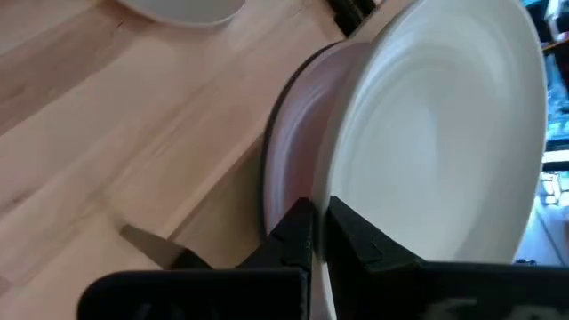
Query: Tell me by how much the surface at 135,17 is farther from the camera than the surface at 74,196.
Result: I'd say 0.040 m.
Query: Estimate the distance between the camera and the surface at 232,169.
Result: Estimated at 0.161 m.
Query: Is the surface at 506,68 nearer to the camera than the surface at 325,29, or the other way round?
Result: The surface at 506,68 is closer.
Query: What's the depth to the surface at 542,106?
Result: Estimated at 0.188 m.
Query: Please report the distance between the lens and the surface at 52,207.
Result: About 0.222 m.
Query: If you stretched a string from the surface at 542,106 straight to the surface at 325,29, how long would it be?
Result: Just about 0.302 m.
